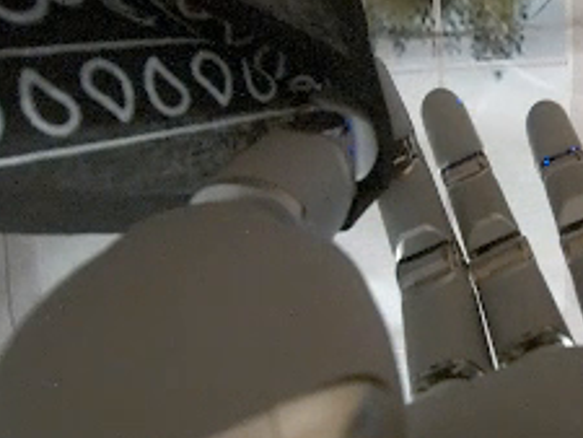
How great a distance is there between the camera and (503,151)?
337mm

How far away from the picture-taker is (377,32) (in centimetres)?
33.8

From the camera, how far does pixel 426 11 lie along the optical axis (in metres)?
0.327

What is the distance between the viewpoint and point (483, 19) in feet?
1.045

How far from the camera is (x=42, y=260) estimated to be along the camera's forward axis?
44.2 centimetres

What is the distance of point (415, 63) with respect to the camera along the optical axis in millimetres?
335

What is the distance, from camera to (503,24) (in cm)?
31.6
